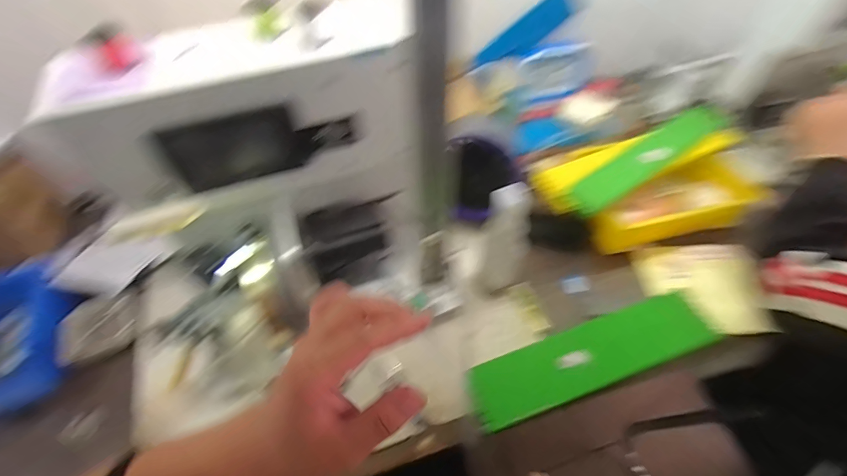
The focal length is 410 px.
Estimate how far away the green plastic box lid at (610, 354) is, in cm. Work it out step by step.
Edge pixels: (471, 405), (698, 313)
Physical size: about 31.7 cm
Size in the image = sqrt((698 - 471)^2 + (405 - 313)^2) = 245 px
Depth = focal length * physical size / size in the image = 410 * 31.7 / 245 = 53.0 cm
